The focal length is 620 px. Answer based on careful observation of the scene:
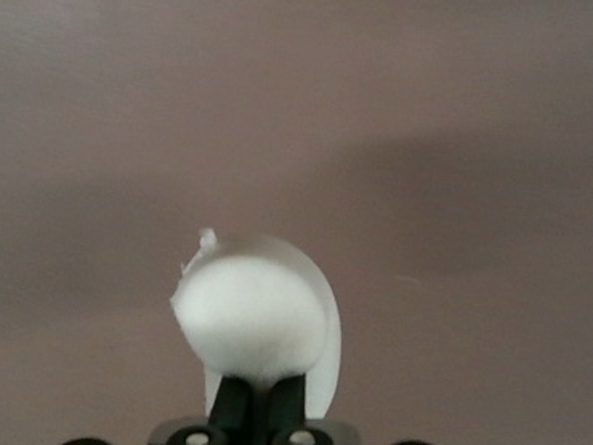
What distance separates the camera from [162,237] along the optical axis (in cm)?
27.2

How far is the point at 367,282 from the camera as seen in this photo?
27.9 cm

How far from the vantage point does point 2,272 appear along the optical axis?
27.9 centimetres

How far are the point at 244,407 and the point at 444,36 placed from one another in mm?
167

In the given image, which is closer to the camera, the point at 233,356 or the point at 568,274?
the point at 233,356

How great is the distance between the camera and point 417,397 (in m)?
0.300

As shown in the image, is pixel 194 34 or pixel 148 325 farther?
pixel 148 325

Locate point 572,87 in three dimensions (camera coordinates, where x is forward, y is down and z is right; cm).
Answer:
(24.6, -5.5, 11.2)

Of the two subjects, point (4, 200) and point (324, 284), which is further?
point (4, 200)

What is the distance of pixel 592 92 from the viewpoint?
0.247 m

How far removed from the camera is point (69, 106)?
252 mm

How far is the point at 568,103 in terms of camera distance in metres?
0.249

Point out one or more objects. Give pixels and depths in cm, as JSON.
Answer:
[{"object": "bun", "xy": [254, 311], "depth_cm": 14.2}]

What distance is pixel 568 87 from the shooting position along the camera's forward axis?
0.246 meters

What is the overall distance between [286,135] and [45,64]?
0.330ft

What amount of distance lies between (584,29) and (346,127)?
10.1cm

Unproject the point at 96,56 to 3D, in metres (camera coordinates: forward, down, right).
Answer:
(0.244, -0.066, -0.080)

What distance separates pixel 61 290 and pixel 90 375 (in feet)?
0.148
